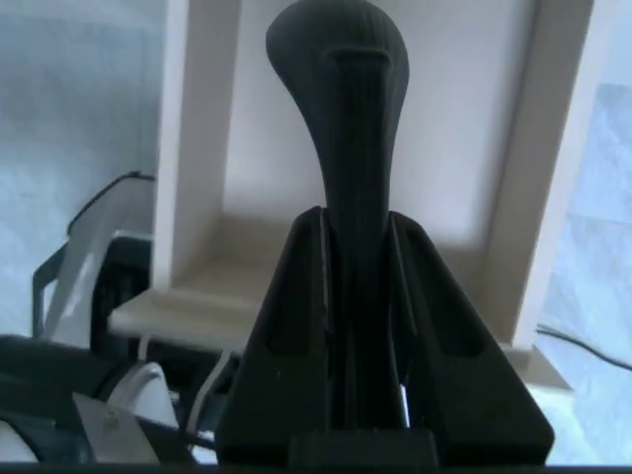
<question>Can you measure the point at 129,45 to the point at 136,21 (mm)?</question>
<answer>48</answer>
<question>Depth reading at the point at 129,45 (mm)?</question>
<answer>857</answer>
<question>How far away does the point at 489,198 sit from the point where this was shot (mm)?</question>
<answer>474</answer>
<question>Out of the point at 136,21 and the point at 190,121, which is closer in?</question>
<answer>point at 190,121</answer>
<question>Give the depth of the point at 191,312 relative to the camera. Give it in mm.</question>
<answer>394</answer>
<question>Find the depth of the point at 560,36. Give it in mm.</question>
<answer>359</answer>
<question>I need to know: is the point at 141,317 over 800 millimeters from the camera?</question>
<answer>Nope</answer>
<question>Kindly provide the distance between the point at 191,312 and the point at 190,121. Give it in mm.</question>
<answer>169</answer>
